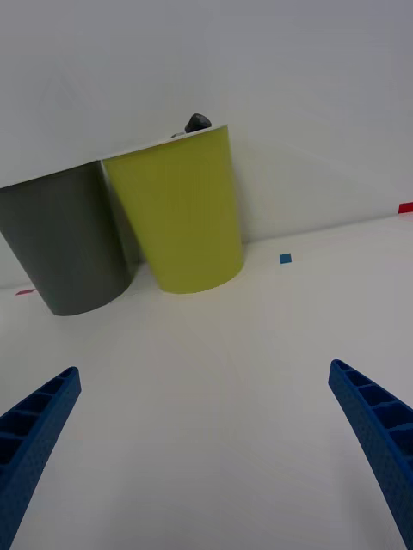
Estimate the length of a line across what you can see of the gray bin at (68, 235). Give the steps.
Actual span ≈ 16.2 cm
Edge pixels: (17, 257), (115, 229)
Span in pixels = √((115 − 17)² + (257 − 229)²) = 102 px
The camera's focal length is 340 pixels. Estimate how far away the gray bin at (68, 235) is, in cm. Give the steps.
Distance = focal length × actual span ÷ span in pixels = 340 × 16.2 ÷ 102 = 54.0 cm
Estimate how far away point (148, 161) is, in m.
0.438
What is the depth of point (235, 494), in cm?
24.0
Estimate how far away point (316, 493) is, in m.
0.227
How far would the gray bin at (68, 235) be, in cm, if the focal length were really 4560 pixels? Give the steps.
Distance = focal length × actual span ÷ span in pixels = 4560 × 16.2 ÷ 102 = 724.2 cm
